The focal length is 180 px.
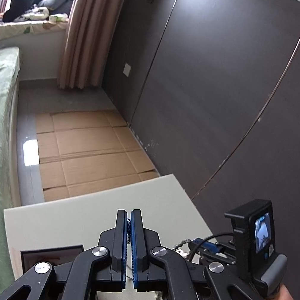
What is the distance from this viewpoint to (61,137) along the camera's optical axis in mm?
1079

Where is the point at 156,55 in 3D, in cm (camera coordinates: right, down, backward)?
(5.4, -58.3, -103.5)

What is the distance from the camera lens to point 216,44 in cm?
69.6

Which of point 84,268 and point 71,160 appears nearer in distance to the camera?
point 84,268

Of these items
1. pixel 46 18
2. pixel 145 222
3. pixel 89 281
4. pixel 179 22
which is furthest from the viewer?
pixel 46 18

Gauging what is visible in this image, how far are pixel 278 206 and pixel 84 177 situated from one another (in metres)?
0.922

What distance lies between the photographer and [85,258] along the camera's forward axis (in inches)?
2.64

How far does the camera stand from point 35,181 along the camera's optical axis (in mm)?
792

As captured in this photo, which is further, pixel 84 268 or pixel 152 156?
pixel 152 156

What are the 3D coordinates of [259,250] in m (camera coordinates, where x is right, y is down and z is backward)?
(0.150, 0.124, -0.183)

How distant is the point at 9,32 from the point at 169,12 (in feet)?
3.942

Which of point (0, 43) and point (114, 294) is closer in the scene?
point (114, 294)

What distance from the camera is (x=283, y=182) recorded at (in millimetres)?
533

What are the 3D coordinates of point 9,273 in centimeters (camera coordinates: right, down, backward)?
(-23.7, 20.9, -19.0)

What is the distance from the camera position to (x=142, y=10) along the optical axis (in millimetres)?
1053

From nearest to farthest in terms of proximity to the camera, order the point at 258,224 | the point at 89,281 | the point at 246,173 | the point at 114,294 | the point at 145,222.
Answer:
the point at 89,281
the point at 258,224
the point at 114,294
the point at 145,222
the point at 246,173

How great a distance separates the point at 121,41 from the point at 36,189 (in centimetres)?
129.9

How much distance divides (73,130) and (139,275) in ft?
4.022

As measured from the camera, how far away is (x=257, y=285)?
0.499 ft

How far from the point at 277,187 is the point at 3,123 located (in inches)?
39.02

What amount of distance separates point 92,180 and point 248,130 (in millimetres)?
781

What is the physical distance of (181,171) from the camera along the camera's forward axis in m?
0.980

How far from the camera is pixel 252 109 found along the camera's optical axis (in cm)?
62.3
